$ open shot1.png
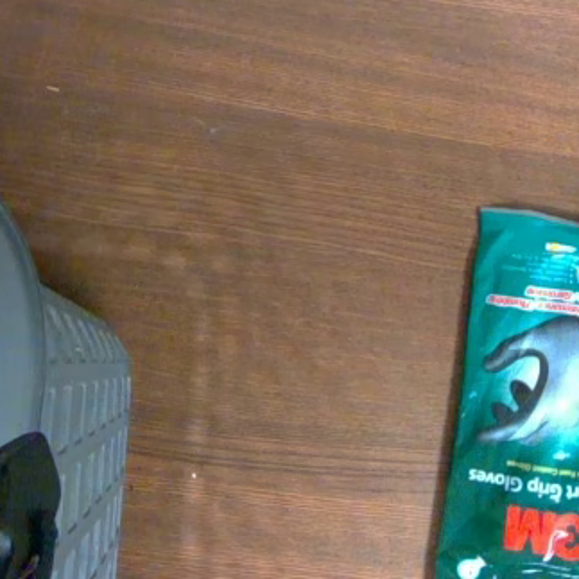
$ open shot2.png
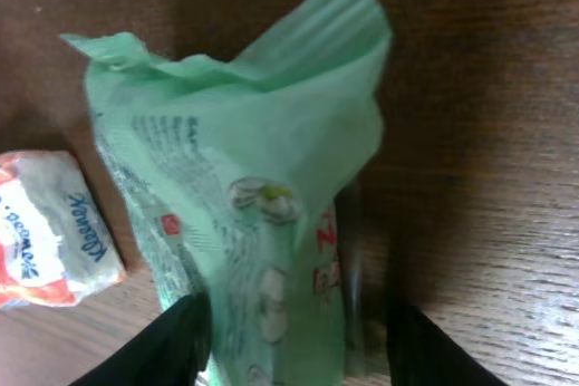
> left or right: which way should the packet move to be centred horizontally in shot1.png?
left
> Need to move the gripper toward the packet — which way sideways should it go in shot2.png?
left
